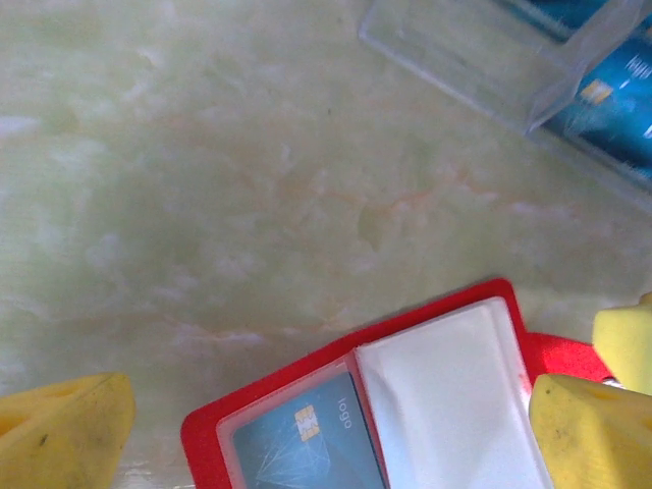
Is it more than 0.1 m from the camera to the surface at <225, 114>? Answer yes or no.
yes

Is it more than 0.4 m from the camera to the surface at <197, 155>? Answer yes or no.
no

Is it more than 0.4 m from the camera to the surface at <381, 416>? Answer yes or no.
no

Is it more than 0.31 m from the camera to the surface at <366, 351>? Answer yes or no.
no

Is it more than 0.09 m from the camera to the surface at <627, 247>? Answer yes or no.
yes

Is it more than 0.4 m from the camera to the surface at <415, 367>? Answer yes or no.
no

